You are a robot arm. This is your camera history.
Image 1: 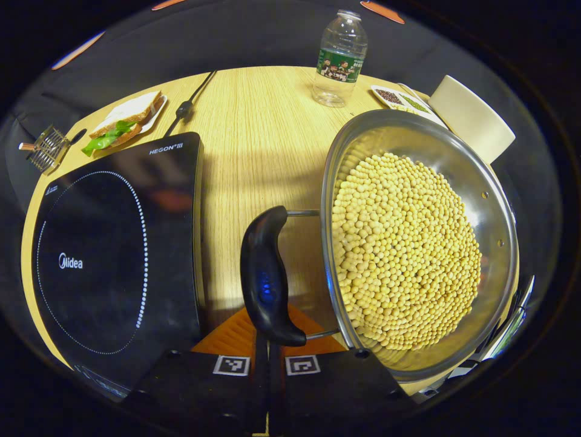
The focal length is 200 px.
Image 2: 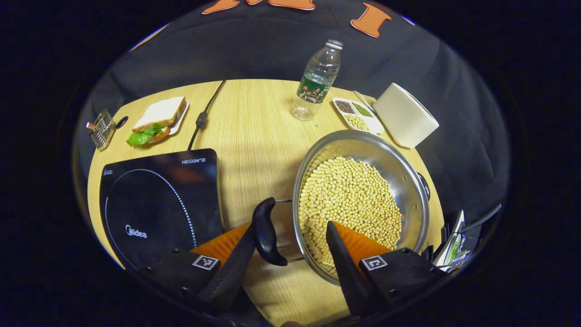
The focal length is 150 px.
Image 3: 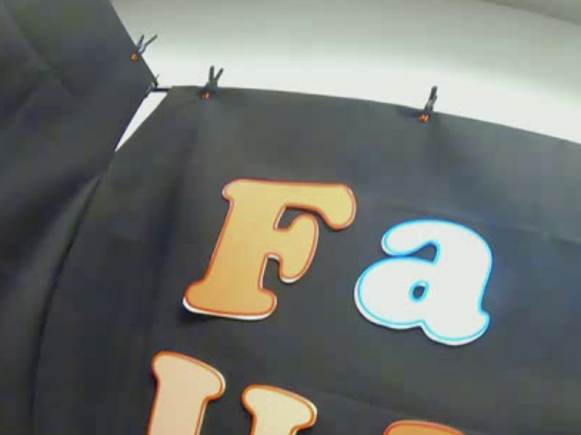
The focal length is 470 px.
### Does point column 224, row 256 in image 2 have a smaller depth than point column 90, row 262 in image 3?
Yes.

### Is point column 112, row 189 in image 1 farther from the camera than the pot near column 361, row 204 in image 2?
No.

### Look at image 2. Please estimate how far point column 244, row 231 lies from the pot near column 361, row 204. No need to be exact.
17 centimetres.

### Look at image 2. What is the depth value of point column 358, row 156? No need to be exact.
23 centimetres.

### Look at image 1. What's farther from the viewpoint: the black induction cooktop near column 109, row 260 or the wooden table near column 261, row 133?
The wooden table.

